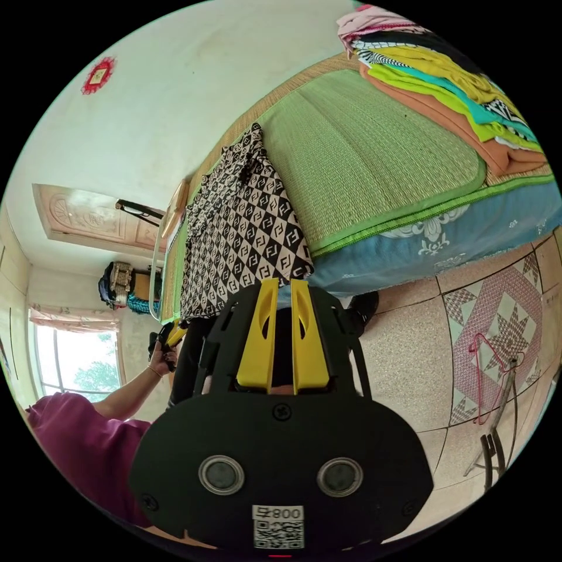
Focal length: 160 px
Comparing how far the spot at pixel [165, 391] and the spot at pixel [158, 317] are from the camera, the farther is the spot at pixel [165, 391].
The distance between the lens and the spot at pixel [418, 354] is 602 mm.
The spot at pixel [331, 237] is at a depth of 277 mm.
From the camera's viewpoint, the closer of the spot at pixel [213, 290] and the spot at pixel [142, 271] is the spot at pixel [213, 290].
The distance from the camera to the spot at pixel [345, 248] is 267 mm.
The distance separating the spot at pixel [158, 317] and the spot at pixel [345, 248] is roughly 1505 mm.
